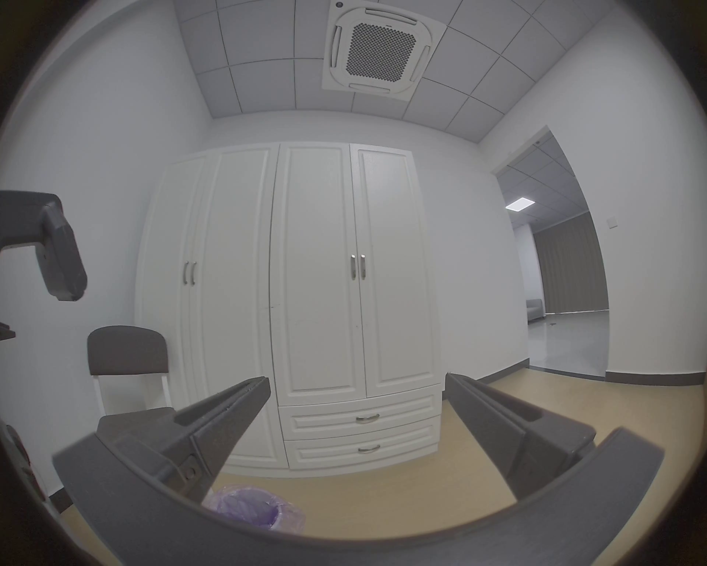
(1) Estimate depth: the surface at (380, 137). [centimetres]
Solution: 165.2 centimetres or so.
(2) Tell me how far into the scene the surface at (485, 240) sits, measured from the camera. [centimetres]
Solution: It's roughly 171.5 centimetres from the lens.
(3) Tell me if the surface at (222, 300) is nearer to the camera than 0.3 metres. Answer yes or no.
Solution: No.
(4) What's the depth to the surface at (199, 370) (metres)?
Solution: The camera is 0.672 metres from the surface at (199, 370).
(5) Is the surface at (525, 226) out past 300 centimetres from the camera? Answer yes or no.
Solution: Yes.
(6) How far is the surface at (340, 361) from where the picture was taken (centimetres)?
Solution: Depth: 79.6 centimetres.
